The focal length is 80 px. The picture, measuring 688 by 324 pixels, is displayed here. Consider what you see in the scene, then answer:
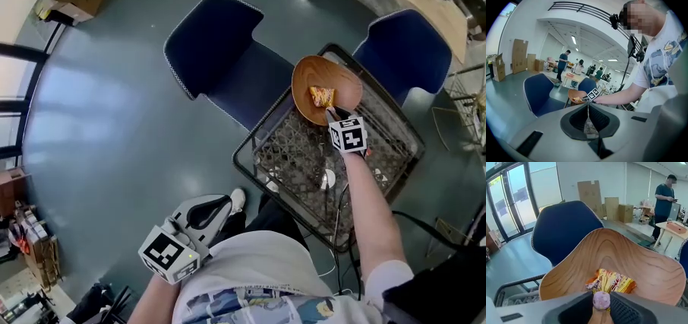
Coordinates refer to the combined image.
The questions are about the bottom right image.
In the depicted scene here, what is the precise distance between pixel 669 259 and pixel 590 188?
292.6cm

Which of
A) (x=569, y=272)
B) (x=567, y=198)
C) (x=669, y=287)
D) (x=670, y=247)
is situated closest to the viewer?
(x=669, y=287)

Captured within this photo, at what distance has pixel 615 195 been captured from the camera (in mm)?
2889

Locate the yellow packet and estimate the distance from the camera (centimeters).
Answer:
(611,281), 14.2 centimeters

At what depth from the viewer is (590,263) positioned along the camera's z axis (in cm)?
22.3

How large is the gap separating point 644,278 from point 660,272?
1.55 inches

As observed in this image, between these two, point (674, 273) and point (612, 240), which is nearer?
point (674, 273)

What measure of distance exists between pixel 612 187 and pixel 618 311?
11.651 feet

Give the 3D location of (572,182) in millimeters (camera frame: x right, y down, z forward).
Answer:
(-518, -1974, 2431)

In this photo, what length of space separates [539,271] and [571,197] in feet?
7.944

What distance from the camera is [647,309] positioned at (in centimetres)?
4.4

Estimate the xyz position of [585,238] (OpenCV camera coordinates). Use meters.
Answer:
(-0.003, -0.012, 0.236)

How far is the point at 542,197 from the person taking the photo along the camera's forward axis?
103.95 inches

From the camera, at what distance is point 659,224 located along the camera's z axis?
991 millimetres

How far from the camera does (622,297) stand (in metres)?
0.072

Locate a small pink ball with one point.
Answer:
[602,300]

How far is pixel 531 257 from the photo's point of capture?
1.771 meters

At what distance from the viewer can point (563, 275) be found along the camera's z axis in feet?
0.552

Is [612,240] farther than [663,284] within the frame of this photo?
Yes
